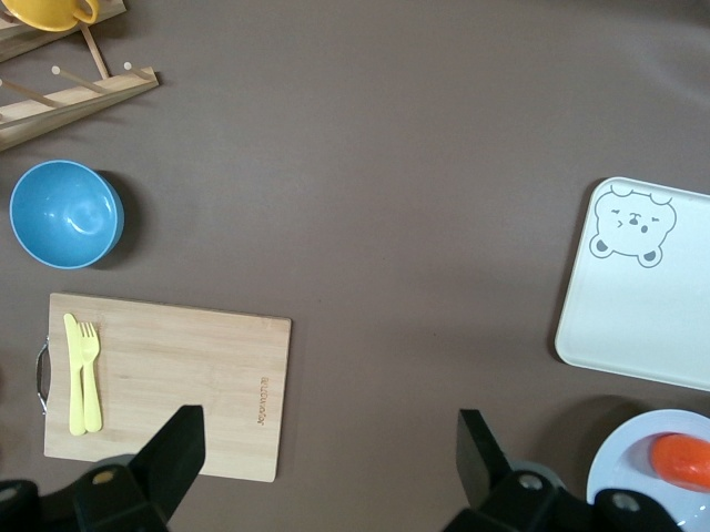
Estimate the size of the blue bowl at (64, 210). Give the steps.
Real size ≈ 13.2 cm
Opposite edges: (28, 251), (102, 177)
Size in pixels = sqrt((102 - 28)^2 + (251 - 177)^2) = 105 px
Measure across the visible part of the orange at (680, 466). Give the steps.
Real size ≈ 6.5 cm
Opposite edges: (680, 435), (680, 486)
Size in pixels = 486 - 435 = 51 px
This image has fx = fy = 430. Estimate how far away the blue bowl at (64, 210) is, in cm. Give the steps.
Depth = focal length * real size / size in pixels = 430 * 13.2 / 105 = 54.1 cm
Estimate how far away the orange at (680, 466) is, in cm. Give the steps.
Depth = focal length * real size / size in pixels = 430 * 6.5 / 51 = 54.8 cm
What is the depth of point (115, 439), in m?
0.604
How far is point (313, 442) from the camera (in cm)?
61.8
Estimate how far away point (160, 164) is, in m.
0.578
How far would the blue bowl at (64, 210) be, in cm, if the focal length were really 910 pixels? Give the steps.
Depth = focal length * real size / size in pixels = 910 * 13.2 / 105 = 114.4 cm
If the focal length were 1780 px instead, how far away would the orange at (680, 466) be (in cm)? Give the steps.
Depth = focal length * real size / size in pixels = 1780 * 6.5 / 51 = 226.9 cm
